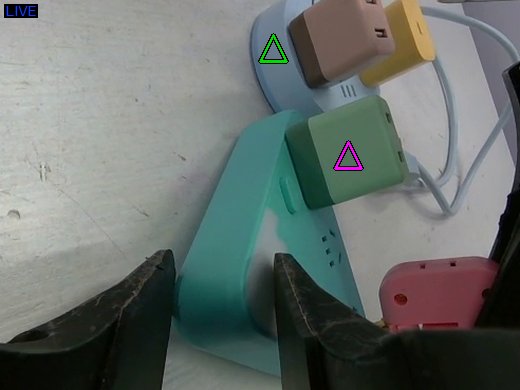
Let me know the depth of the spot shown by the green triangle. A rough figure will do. 244 mm
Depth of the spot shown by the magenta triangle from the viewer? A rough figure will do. 187 mm
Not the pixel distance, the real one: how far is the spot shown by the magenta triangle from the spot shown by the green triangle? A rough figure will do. 93 mm
